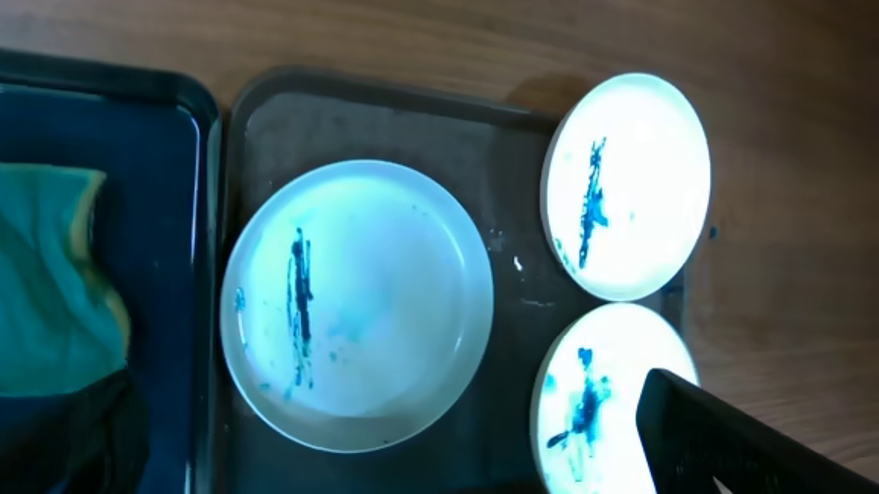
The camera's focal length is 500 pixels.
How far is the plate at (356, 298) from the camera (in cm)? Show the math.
Actual size ≈ 18.8 cm
Edges: (356, 161), (356, 452)
Apparent size = 452 - 161 = 291 px
Distance = focal length × actual size / apparent size = 500 × 18.8 / 291 = 32.3 cm
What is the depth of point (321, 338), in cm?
32.4
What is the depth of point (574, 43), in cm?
41.7
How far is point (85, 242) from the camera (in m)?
0.26
